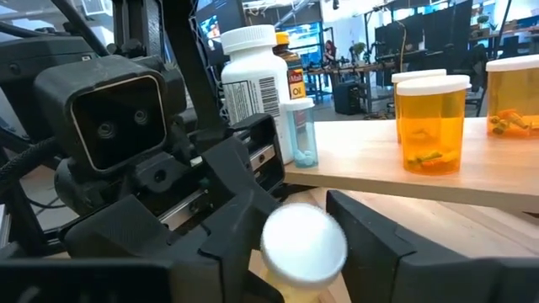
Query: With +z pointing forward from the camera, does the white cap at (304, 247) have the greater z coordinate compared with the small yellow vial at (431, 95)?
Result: no
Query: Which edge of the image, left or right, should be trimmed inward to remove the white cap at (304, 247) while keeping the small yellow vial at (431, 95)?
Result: left
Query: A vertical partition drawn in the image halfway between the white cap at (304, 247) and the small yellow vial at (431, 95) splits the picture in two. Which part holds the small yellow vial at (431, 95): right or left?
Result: right
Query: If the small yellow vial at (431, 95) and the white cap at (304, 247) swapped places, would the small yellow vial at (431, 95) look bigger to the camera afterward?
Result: yes
